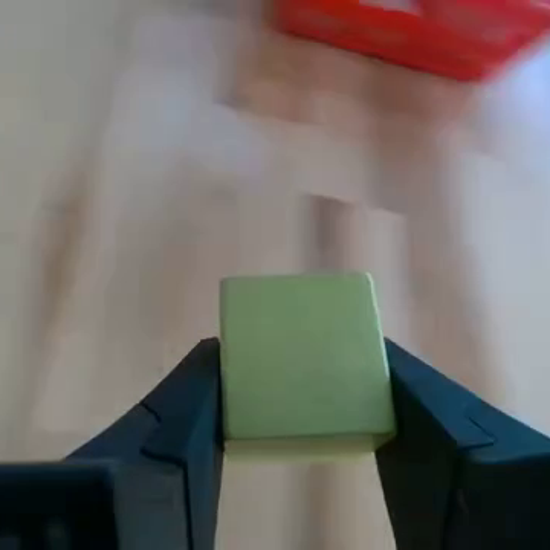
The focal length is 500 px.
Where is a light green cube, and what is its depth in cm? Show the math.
Pixel: (303, 352)
Edges: (222, 369), (385, 364)
Span in the image = sqrt((385 - 222)**2 + (369 - 364)**2) = 163 px
True span ~ 2.9 cm
Distance = focal length * true span / span in the image = 500 * 2.9 / 163 = 8.9 cm
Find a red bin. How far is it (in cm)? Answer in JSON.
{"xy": [452, 38], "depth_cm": 25.6}
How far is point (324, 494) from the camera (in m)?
0.171
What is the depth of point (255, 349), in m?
0.090
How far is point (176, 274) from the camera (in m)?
0.192
